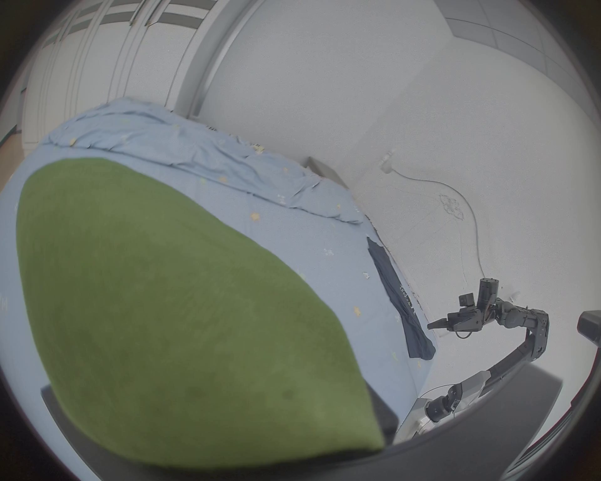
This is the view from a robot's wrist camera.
How far is the surface at (381, 364) from me, looking through this camera? Reply in plain English.
Its depth is about 40.4 centimeters.
How much distance separates the camera from the surface at (410, 159)? Reply in plain English.
109.1 centimeters from the camera.
Tell me which of the surface at (205, 144) and the surface at (367, 235) sits nearer to the lens. Reply in plain English.
The surface at (205, 144).
distance camera the surface at (185, 131)
Reply in plain English.
I'd say 45.1 centimeters.
I need to know: is the surface at (391, 228) over 60 centimeters from the camera?
yep
